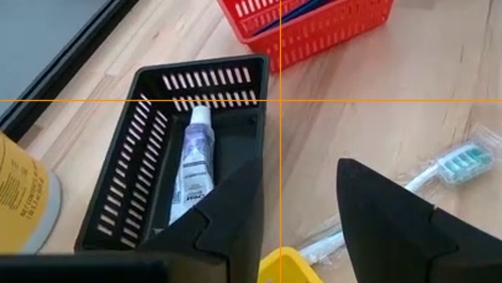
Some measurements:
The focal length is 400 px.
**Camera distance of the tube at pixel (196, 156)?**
It's roughly 30.4 cm from the lens.

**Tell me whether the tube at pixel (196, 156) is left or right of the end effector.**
Left, no doubt.

